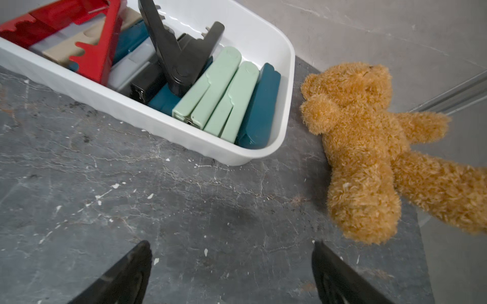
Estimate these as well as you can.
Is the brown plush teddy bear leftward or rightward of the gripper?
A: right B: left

A

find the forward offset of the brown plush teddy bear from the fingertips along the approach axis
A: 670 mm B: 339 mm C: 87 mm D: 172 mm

D

